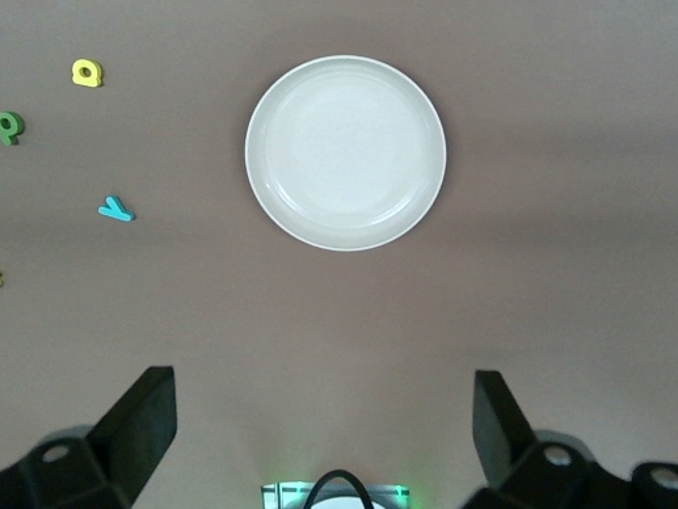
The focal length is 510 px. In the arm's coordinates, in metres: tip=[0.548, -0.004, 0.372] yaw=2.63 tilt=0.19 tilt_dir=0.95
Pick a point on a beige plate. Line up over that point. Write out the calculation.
Beige plate: at (345, 154)
Where the gripper would land: (355, 147)
Error right in the image ~ -0.009 m
Error up in the image ~ -0.008 m
Image right, in the arm's axes = (cos(yaw), sin(yaw)) = (cos(2.63), sin(2.63)) = (-0.872, 0.490)
Image up, in the arm's axes = (-sin(yaw), cos(yaw)) = (-0.490, -0.872)
Move = error right * image right + error up * image up = -0.009 * (-0.872, 0.490) + (-0.008) * (-0.490, -0.872) = (0.012, 0.003) m
Goal = tip + move = (0.548, -0.004) + (0.012, 0.003) = (0.560, -0.001) m
Distance to move = sqrt(0.012**2 + 0.003**2) = 0.012 m
Lined up before the move (within 0.02 m)? 0.012 < 0.02, so yes
